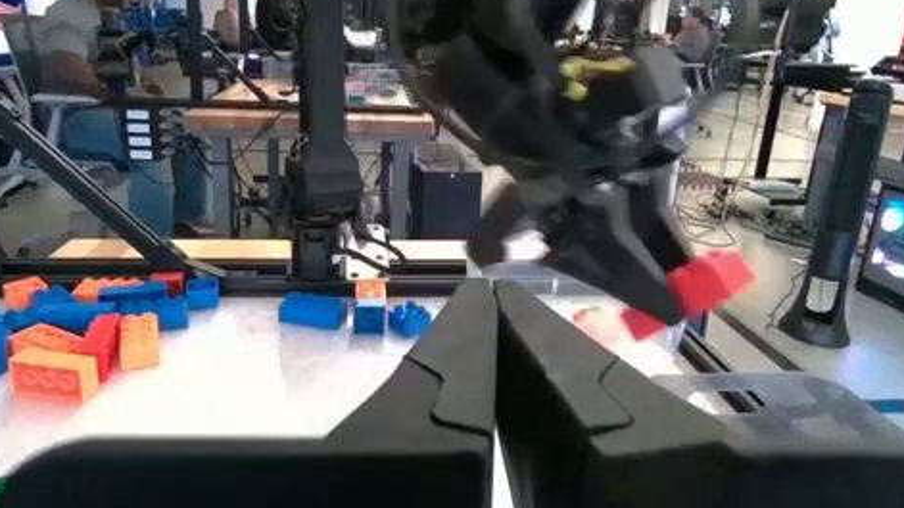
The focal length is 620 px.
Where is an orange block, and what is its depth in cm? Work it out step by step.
Pixel: (50, 374)
Opposite edges: (11, 370), (96, 380)
Size in the image = √((96 - 11)² + (380 - 370)²) = 86 px
Real size ≈ 7.0 cm
Depth = focal length · real size / size in the image = 620 · 7.0 / 86 = 50.5 cm
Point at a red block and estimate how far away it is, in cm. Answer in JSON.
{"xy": [98, 346], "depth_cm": 53.2}
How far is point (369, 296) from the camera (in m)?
0.657
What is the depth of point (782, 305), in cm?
274.5
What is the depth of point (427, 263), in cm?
77.1
